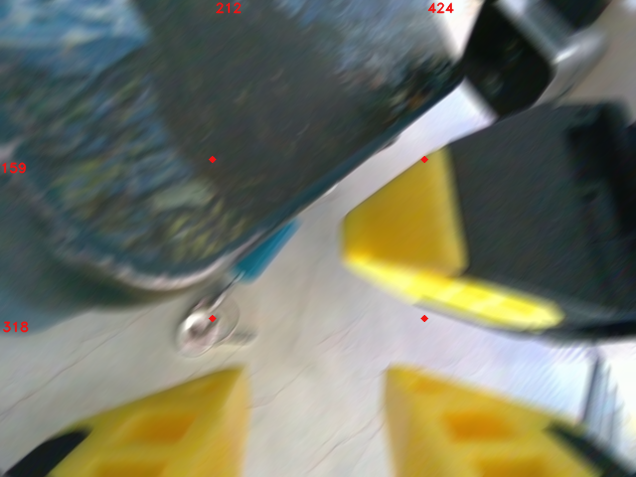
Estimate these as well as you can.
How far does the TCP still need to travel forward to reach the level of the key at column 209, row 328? 37 mm from the fingertips.
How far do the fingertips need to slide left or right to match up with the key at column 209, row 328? From here, 36 mm left.
